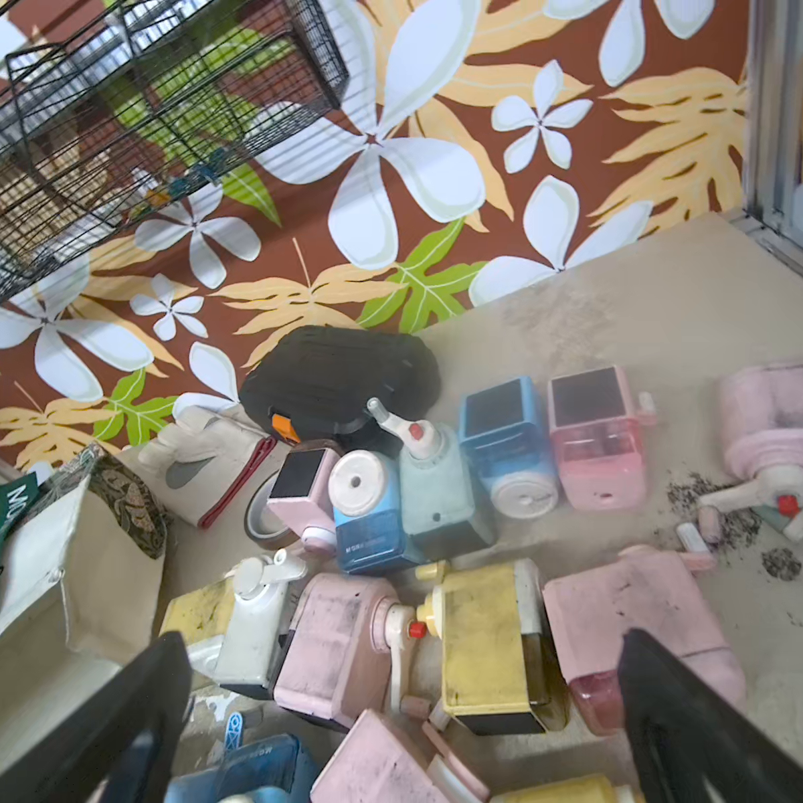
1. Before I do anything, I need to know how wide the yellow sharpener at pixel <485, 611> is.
6.3 centimetres
